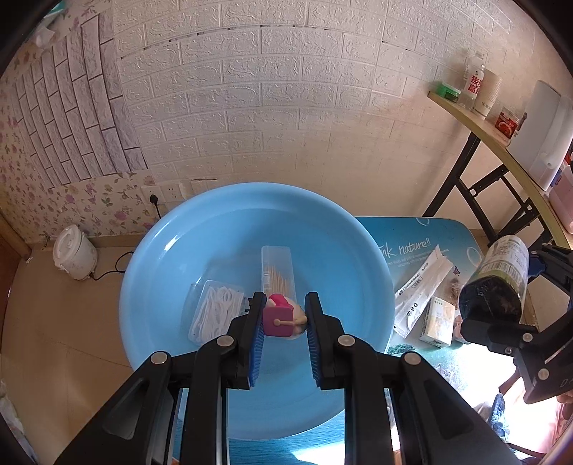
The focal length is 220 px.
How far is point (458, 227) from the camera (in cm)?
37.0
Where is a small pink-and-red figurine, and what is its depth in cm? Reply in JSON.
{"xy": [283, 315], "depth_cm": 9.9}
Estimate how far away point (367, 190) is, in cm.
76.9
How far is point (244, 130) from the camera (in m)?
0.554
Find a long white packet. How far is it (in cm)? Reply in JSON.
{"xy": [416, 293], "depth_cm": 26.0}
